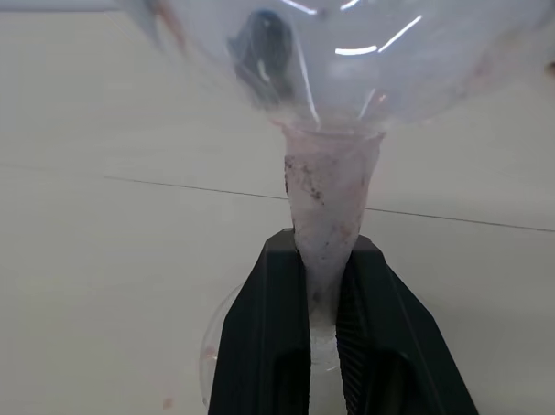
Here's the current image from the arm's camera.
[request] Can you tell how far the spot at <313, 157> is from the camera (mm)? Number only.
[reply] 60
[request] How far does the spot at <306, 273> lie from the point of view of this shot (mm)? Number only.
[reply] 73
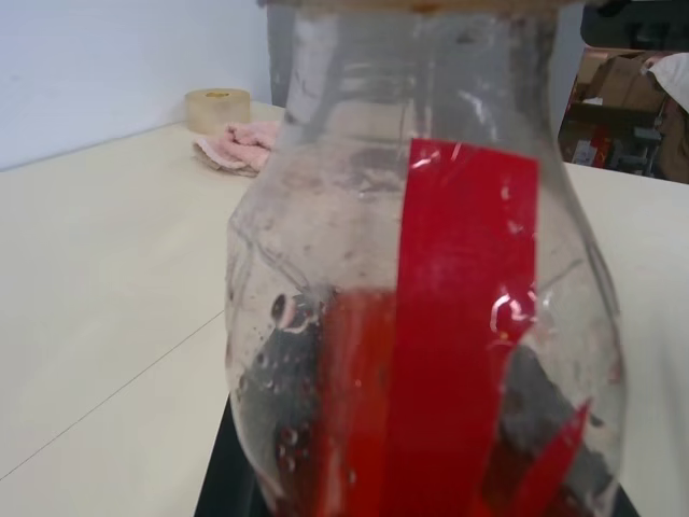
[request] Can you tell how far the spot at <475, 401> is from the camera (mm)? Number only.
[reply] 78
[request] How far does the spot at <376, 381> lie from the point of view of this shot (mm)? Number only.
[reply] 76
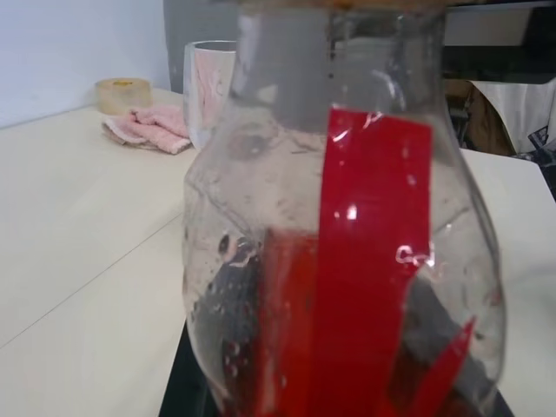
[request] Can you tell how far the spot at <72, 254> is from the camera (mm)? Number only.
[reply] 310
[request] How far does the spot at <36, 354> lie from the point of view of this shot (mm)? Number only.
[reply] 227
